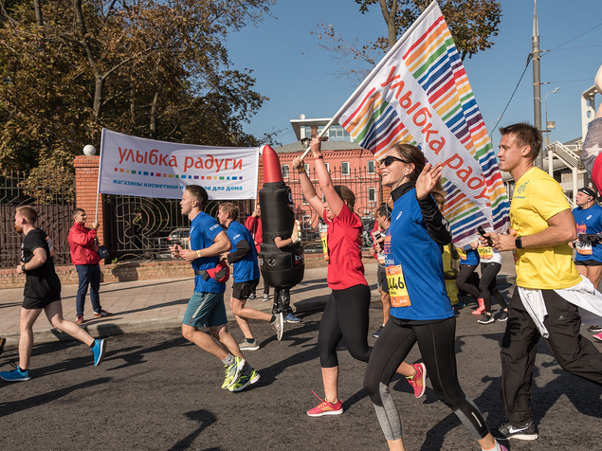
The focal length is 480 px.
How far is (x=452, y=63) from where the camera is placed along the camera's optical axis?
380 cm

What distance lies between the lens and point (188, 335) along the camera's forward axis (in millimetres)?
4495

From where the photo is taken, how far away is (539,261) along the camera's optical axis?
10.7ft

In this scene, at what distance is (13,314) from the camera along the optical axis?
8830mm

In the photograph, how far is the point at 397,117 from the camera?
3.83 metres

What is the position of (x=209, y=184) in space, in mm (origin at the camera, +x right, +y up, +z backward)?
(-2212, 1003, -11766)

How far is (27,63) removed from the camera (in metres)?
13.9

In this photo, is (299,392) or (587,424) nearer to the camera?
(587,424)

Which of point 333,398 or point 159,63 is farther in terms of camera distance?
point 159,63

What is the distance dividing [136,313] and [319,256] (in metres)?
7.49

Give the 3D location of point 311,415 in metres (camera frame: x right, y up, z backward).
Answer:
(0.08, -1.52, -3.87)

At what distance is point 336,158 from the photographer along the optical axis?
109ft

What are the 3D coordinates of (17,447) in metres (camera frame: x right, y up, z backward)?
(-2.08, -1.63, -3.54)

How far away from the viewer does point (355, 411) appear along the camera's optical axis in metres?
3.95

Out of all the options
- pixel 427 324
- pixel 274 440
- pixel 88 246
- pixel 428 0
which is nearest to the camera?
pixel 427 324

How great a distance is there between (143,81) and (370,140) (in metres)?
14.0

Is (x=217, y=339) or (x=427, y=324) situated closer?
(x=427, y=324)

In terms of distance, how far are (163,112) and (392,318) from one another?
17.7 meters

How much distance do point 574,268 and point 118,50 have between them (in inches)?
608

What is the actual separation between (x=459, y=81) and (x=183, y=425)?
3.44 m

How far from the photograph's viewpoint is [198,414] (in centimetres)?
403

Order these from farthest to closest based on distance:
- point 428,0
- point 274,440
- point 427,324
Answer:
point 428,0
point 274,440
point 427,324

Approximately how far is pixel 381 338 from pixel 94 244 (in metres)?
6.64
